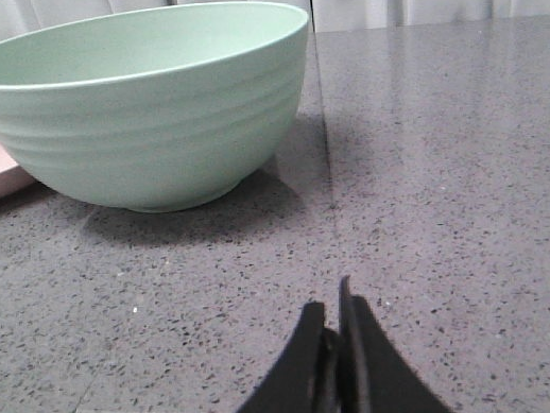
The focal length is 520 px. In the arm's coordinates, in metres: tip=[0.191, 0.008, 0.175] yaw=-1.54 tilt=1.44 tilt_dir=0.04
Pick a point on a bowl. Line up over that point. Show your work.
Bowl: pixel (150, 103)
Going straight down, the gripper lands: below the image
Offset right in the image ≈ -0.079 m
Offset up in the image ≈ 0.135 m
Image right, in the arm's axes = (cos(yaw), sin(yaw)) = (cos(-1.54), sin(-1.54)) = (0.031, -1.000)
Image up, in the arm's axes = (-sin(yaw), cos(yaw)) = (1.000, 0.031)
Move = offset right * image right + offset up * image up = -0.079 * (0.031, -1.000) + 0.135 * (1.000, 0.031) = (0.133, 0.083) m
Target = tip + move = (0.191, 0.008) + (0.133, 0.083) = (0.324, 0.091) m
Length of the move = sqrt(0.133^2 + 0.083^2) = 0.157 m
Lined up before the move (within 0.02 m)? 0.157 >= 0.02, so no
